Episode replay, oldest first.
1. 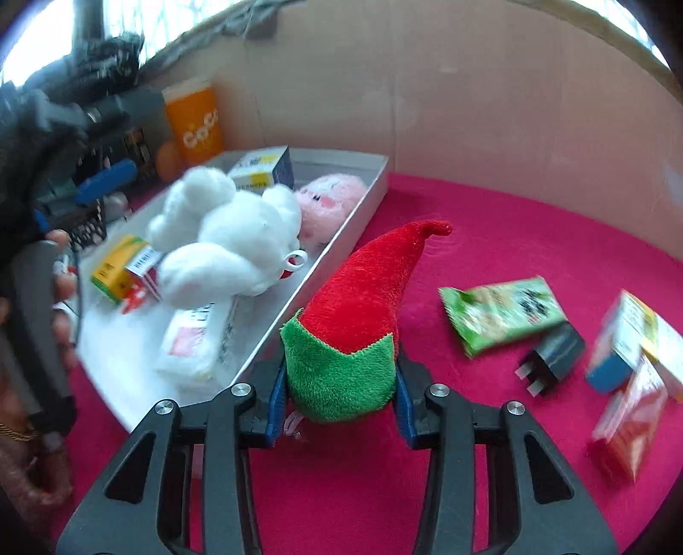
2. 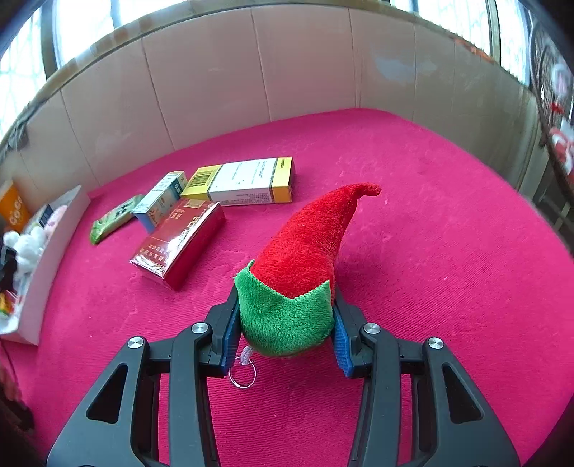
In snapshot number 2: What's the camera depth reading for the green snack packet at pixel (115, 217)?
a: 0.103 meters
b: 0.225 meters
b: 0.225 meters
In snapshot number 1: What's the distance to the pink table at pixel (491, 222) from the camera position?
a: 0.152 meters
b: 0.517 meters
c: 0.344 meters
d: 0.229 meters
d: 0.229 meters
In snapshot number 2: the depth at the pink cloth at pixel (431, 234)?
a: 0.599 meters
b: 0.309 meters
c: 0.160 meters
c: 0.160 meters
